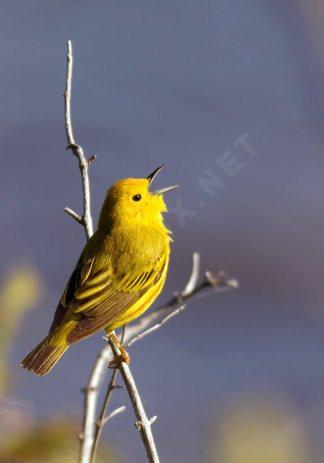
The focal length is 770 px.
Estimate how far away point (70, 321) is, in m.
0.368
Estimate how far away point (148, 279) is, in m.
0.392
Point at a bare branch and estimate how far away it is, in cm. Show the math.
Pixel: (78, 148)
Edges: (67, 42), (88, 238)
Apparent size = sqrt((88 - 67)^2 + (238 - 42)^2) = 197 px
Real size: about 9.5 cm
Depth = focal length * real size / apparent size = 770 * 9.5 / 197 = 37.1 cm
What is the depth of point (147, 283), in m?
0.391
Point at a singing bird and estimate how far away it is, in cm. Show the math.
Pixel: (112, 271)
Edges: (44, 374), (162, 165)
Apparent size = sqrt((162 - 44)^2 + (374 - 165)^2) = 240 px
Real size: about 11.9 cm
Depth = focal length * real size / apparent size = 770 * 11.9 / 240 = 38.2 cm
